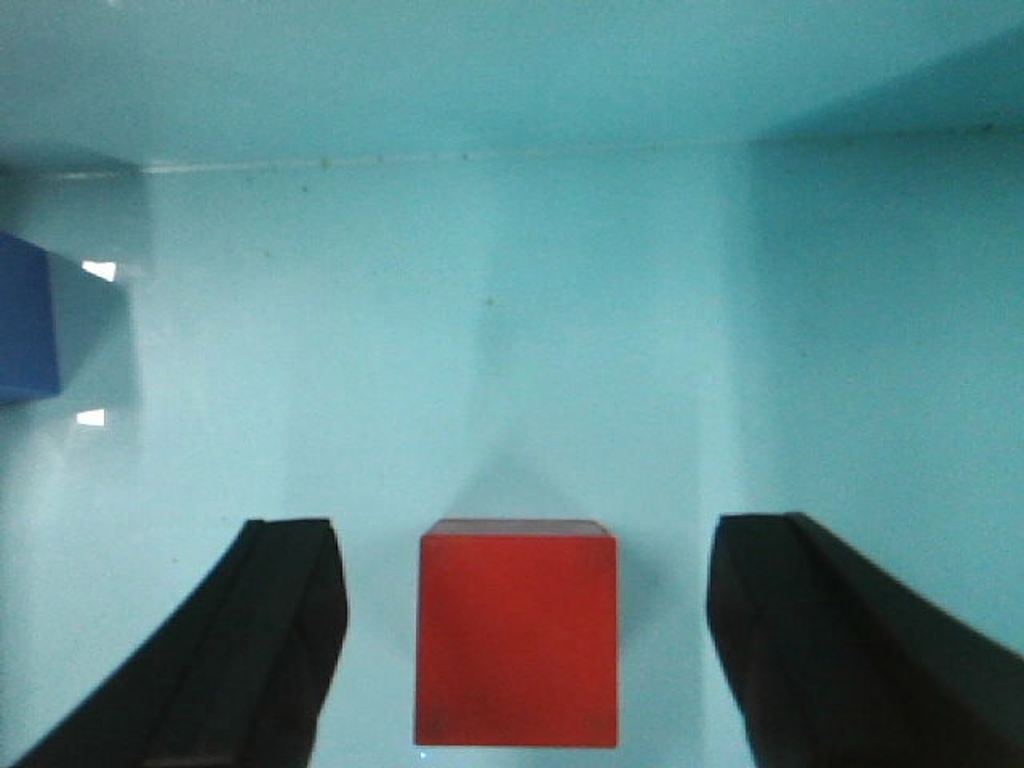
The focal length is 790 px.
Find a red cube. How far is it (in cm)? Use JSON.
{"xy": [517, 647], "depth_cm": 14.0}
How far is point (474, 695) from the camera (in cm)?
13.8
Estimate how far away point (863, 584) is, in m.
0.089
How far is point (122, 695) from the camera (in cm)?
7.7
